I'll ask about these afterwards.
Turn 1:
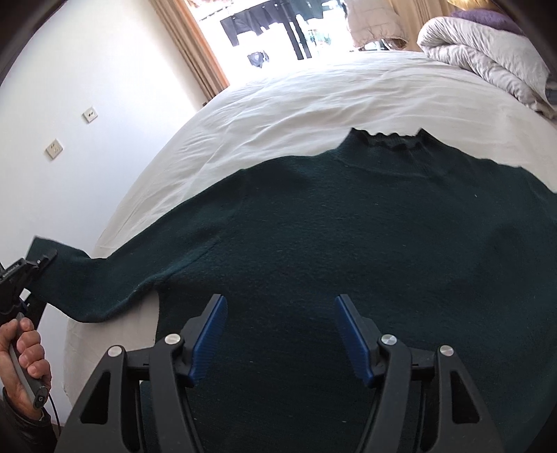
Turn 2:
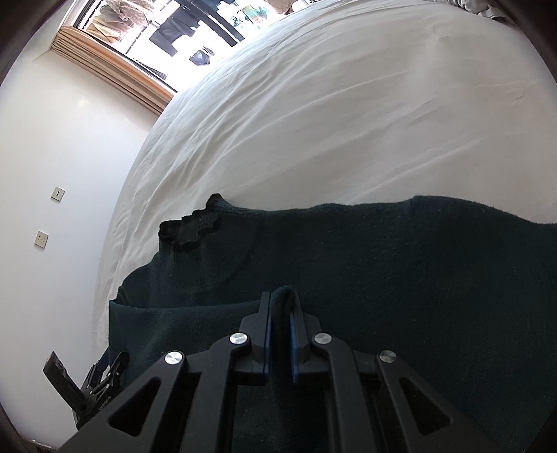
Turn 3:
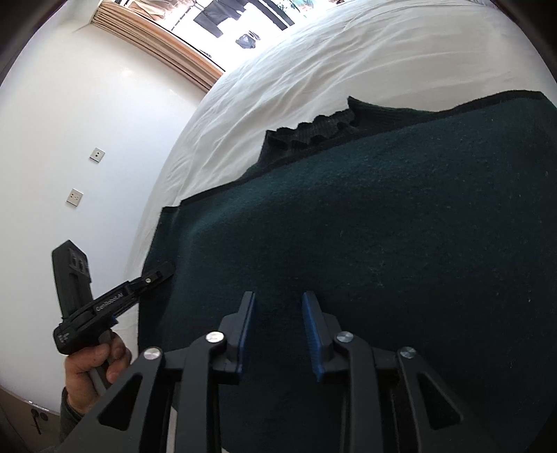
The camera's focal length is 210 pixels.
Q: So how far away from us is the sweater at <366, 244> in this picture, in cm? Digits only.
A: 11
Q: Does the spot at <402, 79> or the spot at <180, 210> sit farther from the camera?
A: spot at <180, 210>
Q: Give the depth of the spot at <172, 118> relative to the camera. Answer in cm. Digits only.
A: 147
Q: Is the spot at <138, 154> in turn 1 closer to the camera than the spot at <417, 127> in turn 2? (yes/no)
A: No.
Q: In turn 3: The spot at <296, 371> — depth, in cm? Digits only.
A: 11
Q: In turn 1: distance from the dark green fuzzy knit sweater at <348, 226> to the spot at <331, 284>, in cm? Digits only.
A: 6
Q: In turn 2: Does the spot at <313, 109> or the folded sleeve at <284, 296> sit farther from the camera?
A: spot at <313, 109>
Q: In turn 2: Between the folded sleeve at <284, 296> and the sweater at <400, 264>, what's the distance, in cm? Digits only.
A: 6
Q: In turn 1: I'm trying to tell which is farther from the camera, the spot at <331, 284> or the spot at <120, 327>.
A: spot at <120, 327>
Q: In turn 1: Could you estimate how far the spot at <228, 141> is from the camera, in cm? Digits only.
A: 45
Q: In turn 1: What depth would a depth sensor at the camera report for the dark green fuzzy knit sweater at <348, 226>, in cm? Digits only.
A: 18
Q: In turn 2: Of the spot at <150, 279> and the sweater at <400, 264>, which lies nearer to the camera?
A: sweater at <400, 264>
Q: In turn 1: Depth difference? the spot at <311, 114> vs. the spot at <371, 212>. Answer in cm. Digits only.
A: 21
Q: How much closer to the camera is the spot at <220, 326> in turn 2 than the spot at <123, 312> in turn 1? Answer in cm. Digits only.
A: 8
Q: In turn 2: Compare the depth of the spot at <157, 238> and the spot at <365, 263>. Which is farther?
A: spot at <157, 238>
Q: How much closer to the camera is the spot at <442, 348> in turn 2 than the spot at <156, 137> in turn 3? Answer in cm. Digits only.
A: 126
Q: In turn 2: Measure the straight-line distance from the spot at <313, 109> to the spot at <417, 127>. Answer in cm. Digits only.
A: 11
